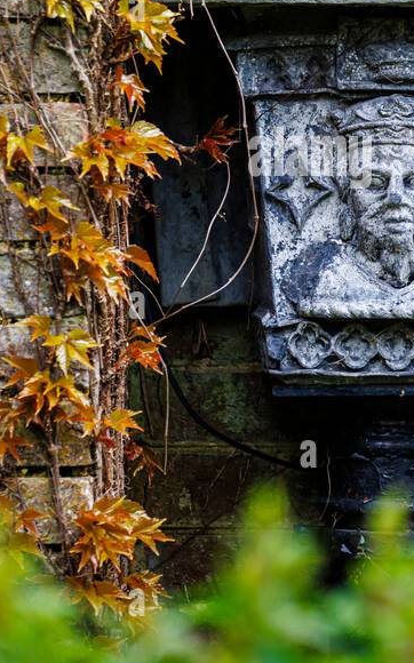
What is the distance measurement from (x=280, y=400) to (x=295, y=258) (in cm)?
101

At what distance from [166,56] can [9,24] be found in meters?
1.10

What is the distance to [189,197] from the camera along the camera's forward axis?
23.3 ft

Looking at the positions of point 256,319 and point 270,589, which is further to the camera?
point 256,319

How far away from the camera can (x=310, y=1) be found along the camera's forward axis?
611cm

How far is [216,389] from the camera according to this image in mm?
7422

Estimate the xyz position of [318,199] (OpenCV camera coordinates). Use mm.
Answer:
(212, -251, 6394)

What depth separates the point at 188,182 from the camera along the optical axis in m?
7.11

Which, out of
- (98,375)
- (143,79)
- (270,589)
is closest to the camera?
(270,589)

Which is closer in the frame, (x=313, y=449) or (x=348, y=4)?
(x=348, y=4)

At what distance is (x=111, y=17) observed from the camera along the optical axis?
588 centimetres

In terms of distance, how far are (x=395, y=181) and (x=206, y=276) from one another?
99cm

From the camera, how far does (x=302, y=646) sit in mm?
2666

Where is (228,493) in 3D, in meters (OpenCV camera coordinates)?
(0.05, 0.36, 7.43)

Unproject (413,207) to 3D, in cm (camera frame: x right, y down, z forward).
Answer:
(38, -23, 623)

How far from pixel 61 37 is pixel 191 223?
1.35 m

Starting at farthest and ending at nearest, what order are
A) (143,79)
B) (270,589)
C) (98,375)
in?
(143,79), (98,375), (270,589)

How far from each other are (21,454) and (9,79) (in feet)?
2.14

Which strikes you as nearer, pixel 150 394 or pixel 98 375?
pixel 98 375

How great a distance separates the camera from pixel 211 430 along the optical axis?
24.2 feet

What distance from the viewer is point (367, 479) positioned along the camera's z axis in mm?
6797

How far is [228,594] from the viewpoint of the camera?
2672 millimetres

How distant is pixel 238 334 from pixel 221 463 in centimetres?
29
